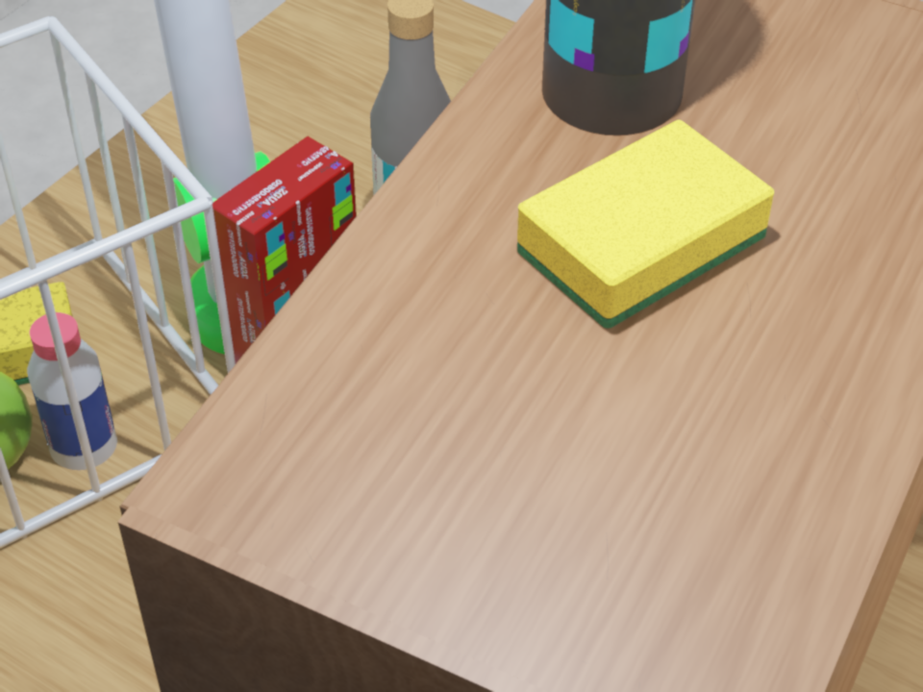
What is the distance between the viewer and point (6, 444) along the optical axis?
3.487 feet

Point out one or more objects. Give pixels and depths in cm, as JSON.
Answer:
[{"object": "sponge", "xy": [643, 222], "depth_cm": 77.0}]

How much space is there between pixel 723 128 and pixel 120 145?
0.62 metres

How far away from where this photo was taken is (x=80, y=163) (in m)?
1.18

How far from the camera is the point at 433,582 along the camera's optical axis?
26.37 inches

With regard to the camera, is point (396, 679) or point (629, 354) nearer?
point (396, 679)

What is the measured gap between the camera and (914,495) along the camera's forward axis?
80.6 cm

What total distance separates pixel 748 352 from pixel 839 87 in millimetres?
207

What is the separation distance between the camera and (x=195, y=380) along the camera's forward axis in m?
1.16

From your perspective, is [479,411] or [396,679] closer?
[396,679]

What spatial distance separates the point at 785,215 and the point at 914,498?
155mm

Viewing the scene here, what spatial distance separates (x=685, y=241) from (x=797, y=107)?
159 millimetres

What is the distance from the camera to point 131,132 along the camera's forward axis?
104.8 centimetres

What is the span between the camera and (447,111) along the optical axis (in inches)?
35.11

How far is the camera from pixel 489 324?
76.8 cm

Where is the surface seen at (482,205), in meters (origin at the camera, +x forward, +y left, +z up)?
(0.824, -0.010, 0.071)

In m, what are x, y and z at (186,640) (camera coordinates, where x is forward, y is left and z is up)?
(0.737, 0.123, -0.132)

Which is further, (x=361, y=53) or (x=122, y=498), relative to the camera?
(x=361, y=53)
